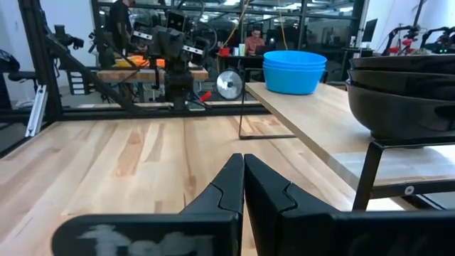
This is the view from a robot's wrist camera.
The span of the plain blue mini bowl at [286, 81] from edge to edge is 4 cm.
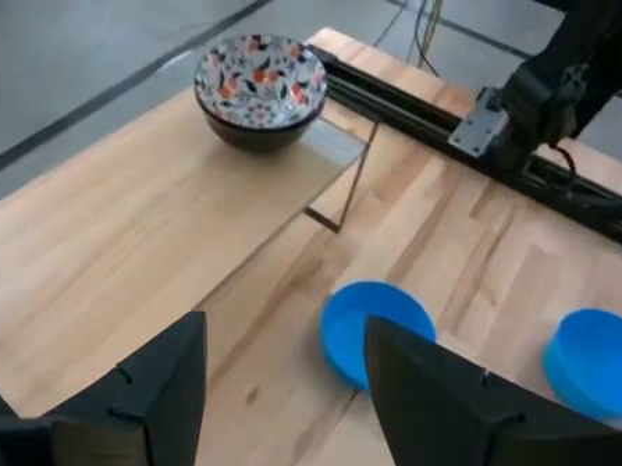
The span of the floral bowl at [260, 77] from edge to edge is 12 cm.
